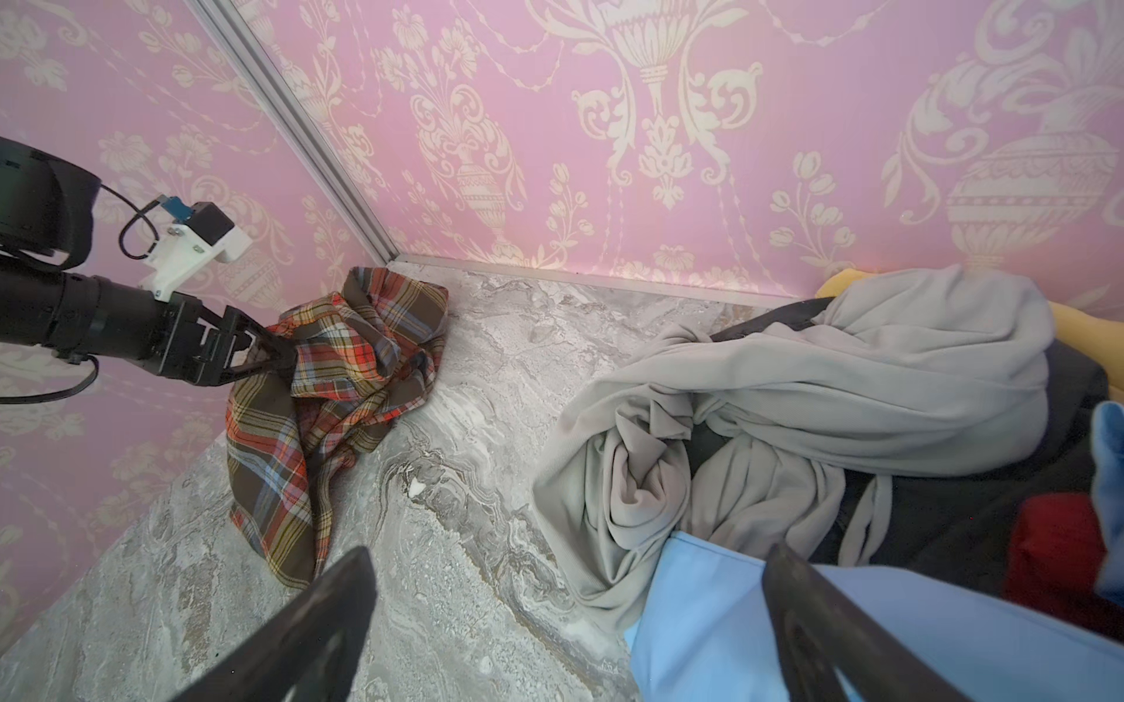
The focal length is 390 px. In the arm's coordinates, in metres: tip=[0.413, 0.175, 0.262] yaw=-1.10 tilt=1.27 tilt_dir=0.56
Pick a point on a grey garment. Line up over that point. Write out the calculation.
Grey garment: at (852, 376)
Where the gripper would land: (648, 676)
Gap right in the picture ≈ 0.152 m
Gap up in the picture ≈ 0.126 m
Picture right, in the arm's axes = (cos(yaw), sin(yaw)) = (cos(-1.10), sin(-1.10)) = (0.454, -0.891)
Picture up, in the arm's axes = (-sin(yaw), cos(yaw)) = (0.891, 0.454)
Move = gap right × picture right + gap up × picture up = 0.152 × (0.454, -0.891) + 0.126 × (0.891, 0.454) = (0.181, -0.078) m
Goal = tip + move = (0.413, 0.175) + (0.181, -0.078) = (0.594, 0.097) m
Distance to move = √(0.181² + (-0.078)²) = 0.197 m
Lined up to begin with (within 0.02 m)? 0.197 ≥ 0.02, so no
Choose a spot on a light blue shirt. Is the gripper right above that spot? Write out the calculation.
Light blue shirt: at (730, 620)
Where the gripper would land: (648, 676)
Gap right in the picture ≈ 0.045 m
Gap up in the picture ≈ 0.014 m
Picture right, in the arm's axes = (cos(yaw), sin(yaw)) = (cos(-1.10), sin(-1.10)) = (0.454, -0.891)
Picture up, in the arm's axes = (-sin(yaw), cos(yaw)) = (0.891, 0.454)
Move = gap right × picture right + gap up × picture up = 0.045 × (0.454, -0.891) + 0.014 × (0.891, 0.454) = (0.033, -0.034) m
Goal = tip + move = (0.413, 0.175) + (0.033, -0.034) = (0.446, 0.141) m
Distance to move = √(0.033² + (-0.034)²) = 0.047 m
Lined up (within 0.02 m)? 0.047 ≥ 0.02, so no
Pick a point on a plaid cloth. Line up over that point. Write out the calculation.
Plaid cloth: at (341, 376)
Where the gripper would land: (648, 676)
Gap right in the picture ≈ -0.301 m
Gap up in the picture ≈ 0.262 m
Picture right, in the arm's axes = (cos(yaw), sin(yaw)) = (cos(-1.10), sin(-1.10)) = (0.454, -0.891)
Picture up, in the arm's axes = (-sin(yaw), cos(yaw)) = (0.891, 0.454)
Move = gap right × picture right + gap up × picture up = -0.301 × (0.454, -0.891) + 0.262 × (0.891, 0.454) = (0.097, 0.387) m
Goal = tip + move = (0.413, 0.175) + (0.097, 0.387) = (0.510, 0.562) m
Distance to move = √(0.097² + 0.387²) = 0.399 m
Lined up to begin with (within 0.02 m)? 0.399 ≥ 0.02, so no
